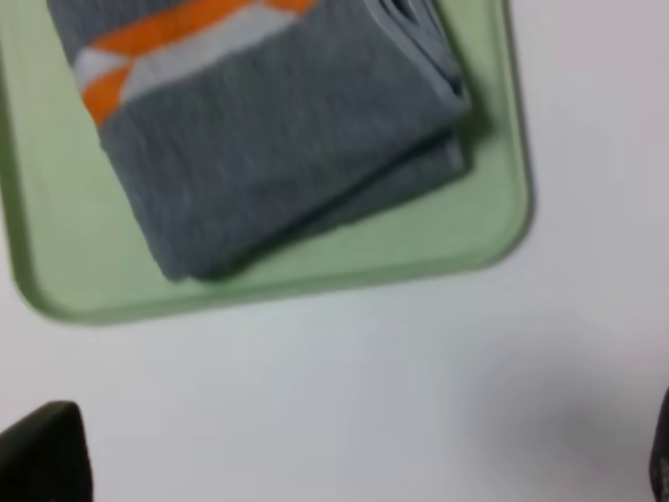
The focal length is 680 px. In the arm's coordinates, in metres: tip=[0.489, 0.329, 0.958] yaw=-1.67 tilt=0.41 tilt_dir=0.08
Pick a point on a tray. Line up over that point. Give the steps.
Tray: pixel (315, 266)
Spot straight below the gripper: (383, 332)
Gap right in the picture: about -0.035 m
Gap up in the picture: about 0.035 m
Picture right, in the arm's axes = (cos(yaw), sin(yaw)) = (cos(-1.67), sin(-1.67)) = (-0.099, -0.995)
Picture up, in the arm's axes = (-sin(yaw), cos(yaw)) = (0.995, -0.099)
Move = gap right * picture right + gap up * picture up = -0.035 * (-0.099, -0.995) + 0.035 * (0.995, -0.099) = (0.038, 0.031) m
New position = tip + move = (0.489, 0.329) + (0.038, 0.031) = (0.527, 0.360) m
Length of the move = sqrt(0.038^2 + 0.031^2) = 0.049 m
Already lined up (within 0.02 m)? 0.049 >= 0.02, so no
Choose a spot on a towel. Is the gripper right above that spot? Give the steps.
Towel: pixel (281, 149)
Spot straight below the gripper: (383, 332)
Gap right in the picture: about -0.044 m
Gap up in the picture: about 0.087 m
Picture right, in the arm's axes = (cos(yaw), sin(yaw)) = (cos(-1.67), sin(-1.67)) = (-0.099, -0.995)
Picture up, in the arm's axes = (-sin(yaw), cos(yaw)) = (0.995, -0.099)
Move = gap right * picture right + gap up * picture up = -0.044 * (-0.099, -0.995) + 0.087 * (0.995, -0.099) = (0.091, 0.035) m
New position = tip + move = (0.489, 0.329) + (0.091, 0.035) = (0.580, 0.364) m
Length of the move = sqrt(0.091^2 + 0.035^2) = 0.097 m
Lined up (within 0.02 m)? 0.097 >= 0.02, so no
